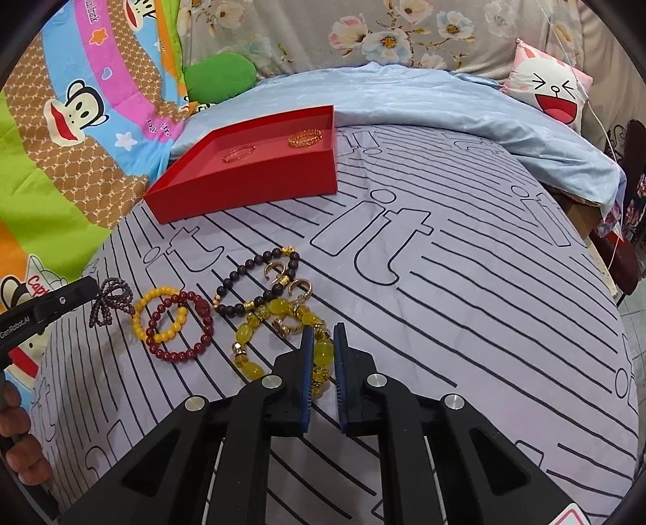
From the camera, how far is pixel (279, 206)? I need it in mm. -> 251 mm.
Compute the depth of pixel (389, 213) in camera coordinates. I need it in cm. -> 22.0 cm.
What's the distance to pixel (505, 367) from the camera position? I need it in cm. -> 11.4 cm.
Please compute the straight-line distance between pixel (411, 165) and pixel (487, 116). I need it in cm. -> 27.5 cm.
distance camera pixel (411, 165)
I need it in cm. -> 27.5 cm.
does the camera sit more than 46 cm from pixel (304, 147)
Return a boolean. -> False
